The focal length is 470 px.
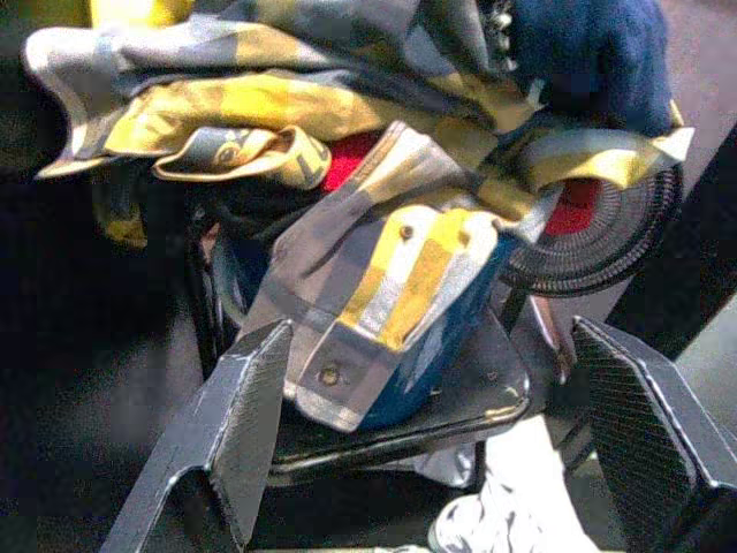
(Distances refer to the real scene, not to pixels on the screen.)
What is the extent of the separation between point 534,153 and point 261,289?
189 mm

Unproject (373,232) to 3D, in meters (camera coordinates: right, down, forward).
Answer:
(0.002, -0.027, 0.279)

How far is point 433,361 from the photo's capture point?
1.447ft

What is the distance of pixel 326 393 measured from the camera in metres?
0.282

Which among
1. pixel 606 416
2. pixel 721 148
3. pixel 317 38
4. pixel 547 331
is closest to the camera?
pixel 606 416

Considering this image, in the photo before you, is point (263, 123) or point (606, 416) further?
point (263, 123)

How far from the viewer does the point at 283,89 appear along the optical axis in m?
0.269

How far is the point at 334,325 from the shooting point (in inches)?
10.73

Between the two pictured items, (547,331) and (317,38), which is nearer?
(317,38)

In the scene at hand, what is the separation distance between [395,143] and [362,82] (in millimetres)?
40

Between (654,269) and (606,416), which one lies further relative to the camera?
(654,269)

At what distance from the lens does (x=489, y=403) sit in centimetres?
57.2

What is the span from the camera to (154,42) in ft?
0.936

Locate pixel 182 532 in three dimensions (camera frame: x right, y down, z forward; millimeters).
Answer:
(-27, 37, 67)

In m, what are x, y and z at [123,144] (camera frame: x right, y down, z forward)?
(-0.154, -0.083, 0.293)

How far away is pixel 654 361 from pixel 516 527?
806 mm

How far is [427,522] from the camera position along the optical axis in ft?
2.654

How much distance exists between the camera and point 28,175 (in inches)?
11.96

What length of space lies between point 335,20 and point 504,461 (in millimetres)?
789

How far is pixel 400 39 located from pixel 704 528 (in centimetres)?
25.7

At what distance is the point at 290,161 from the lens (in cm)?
26.8

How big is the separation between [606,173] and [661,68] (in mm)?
63

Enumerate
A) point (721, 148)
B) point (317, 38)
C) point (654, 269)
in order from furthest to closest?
point (654, 269) → point (721, 148) → point (317, 38)
